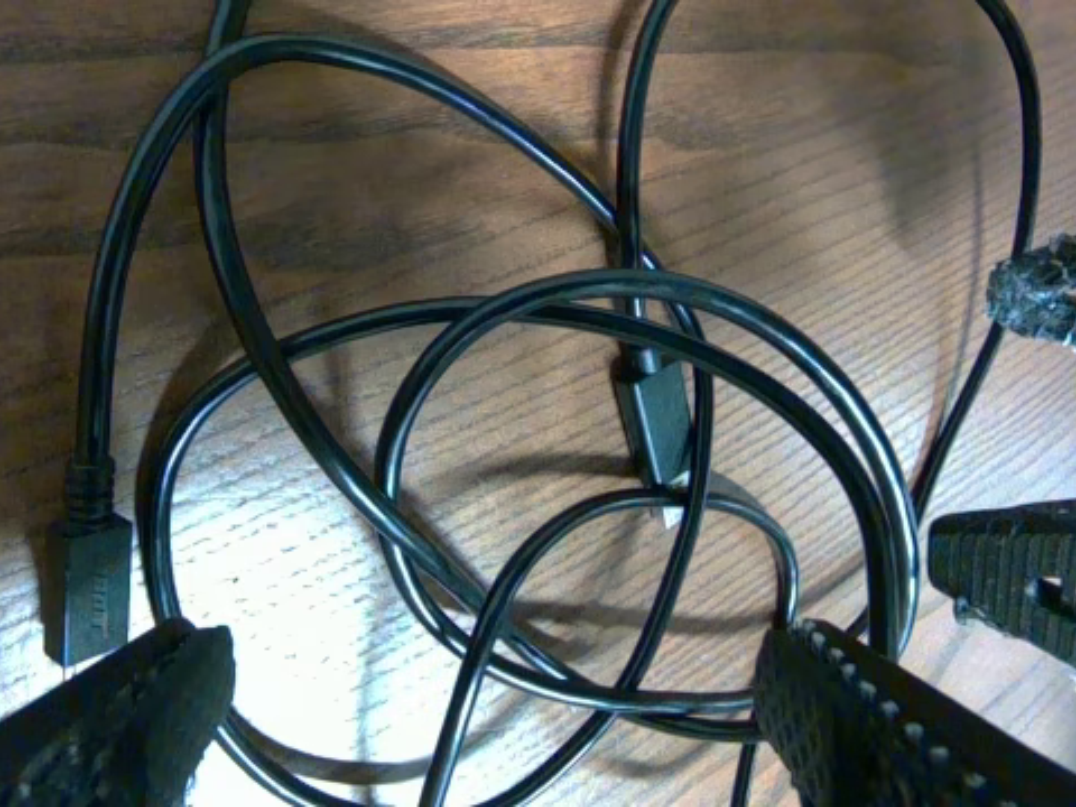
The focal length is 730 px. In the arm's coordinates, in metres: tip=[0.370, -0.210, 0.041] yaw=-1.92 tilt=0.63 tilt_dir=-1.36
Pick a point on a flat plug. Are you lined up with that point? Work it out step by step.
Flat plug: pixel (88, 588)
Where the gripper would land if lowered vertically: (354, 550)
Offset right in the picture ~ -0.045 m
Offset up in the picture ~ 0.003 m
Picture right, in the arm's axes = (cos(yaw), sin(yaw)) = (cos(-1.92), sin(-1.92)) = (-0.342, -0.940)
Picture up, in the arm's axes = (-sin(yaw), cos(yaw)) = (0.940, -0.342)
Move = offset right * picture right + offset up * picture up = -0.045 * (-0.342, -0.940) + 0.003 * (0.940, -0.342) = (0.018, 0.041) m
Target = tip + move = (0.370, -0.210) + (0.018, 0.041) = (0.388, -0.169) m
Length of the move = sqrt(0.018**2 + 0.041**2) = 0.045 m
Lined up (within 0.02 m)? 0.045 >= 0.02, so no
